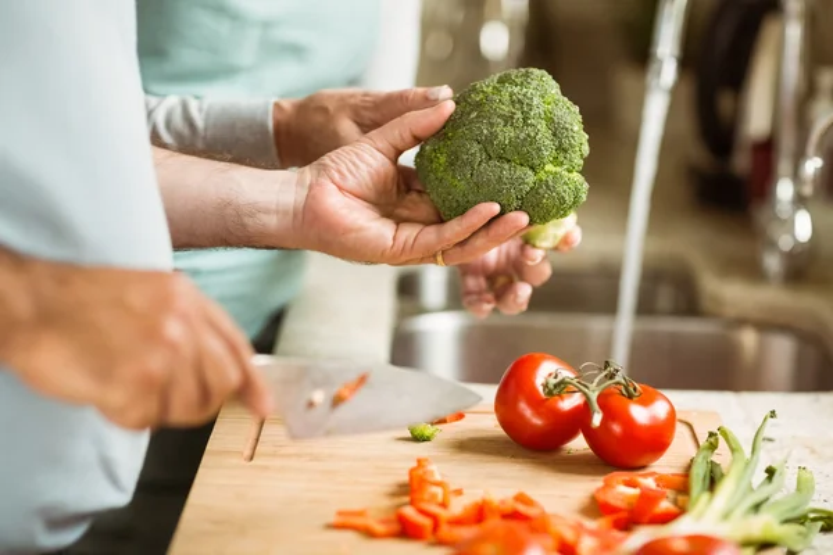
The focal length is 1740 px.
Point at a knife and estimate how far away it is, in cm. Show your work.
Pixel: (367, 400)
Edges: (272, 391), (478, 400)
Size in the image = sqrt((478 - 272)**2 + (400 - 391)**2) = 206 px
Actual size ~ 15.6 cm
Distance = focal length * actual size / size in the image = 1740 * 15.6 / 206 = 131.8 cm
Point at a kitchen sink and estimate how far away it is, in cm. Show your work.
Pixel: (560, 290)
Edges: (399, 290), (696, 290)
Size in the image = 696 - 399 = 297 px
Actual size ~ 40.4 cm
Distance = focal length * actual size / size in the image = 1740 * 40.4 / 297 = 236.7 cm
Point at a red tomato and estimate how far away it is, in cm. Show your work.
Pixel: (630, 428)
Edges: (587, 441), (675, 412)
Size in the image = sqrt((675 - 587)**2 + (441 - 412)**2) = 93 px
Actual size ~ 7.6 cm
Distance = focal length * actual size / size in the image = 1740 * 7.6 / 93 = 142.2 cm
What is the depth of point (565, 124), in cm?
150.2
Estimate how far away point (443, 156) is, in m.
1.505
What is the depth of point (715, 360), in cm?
213.8
